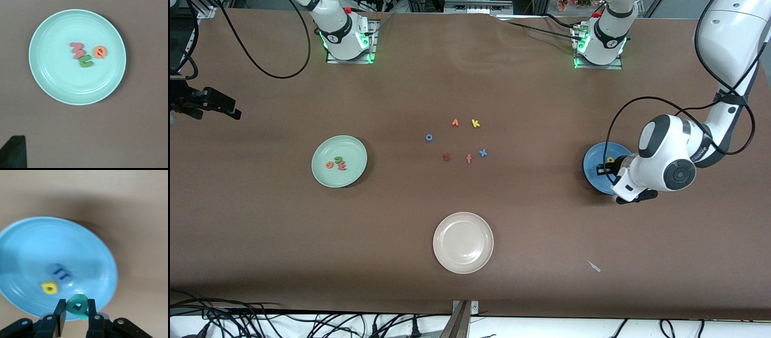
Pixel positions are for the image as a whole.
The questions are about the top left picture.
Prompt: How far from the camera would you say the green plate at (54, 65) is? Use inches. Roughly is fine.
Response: 22 inches

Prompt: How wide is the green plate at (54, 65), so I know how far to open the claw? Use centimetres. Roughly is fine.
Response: 20 centimetres

